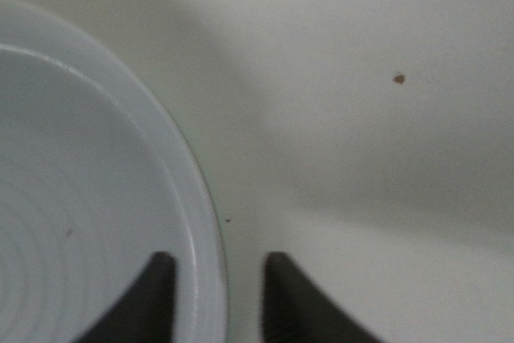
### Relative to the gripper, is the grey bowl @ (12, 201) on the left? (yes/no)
yes

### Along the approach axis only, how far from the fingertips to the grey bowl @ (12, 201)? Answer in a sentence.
Counting only the direction the gripper points, the grey bowl @ (12, 201) is ahead of the jaw tips by 0.070 metres.

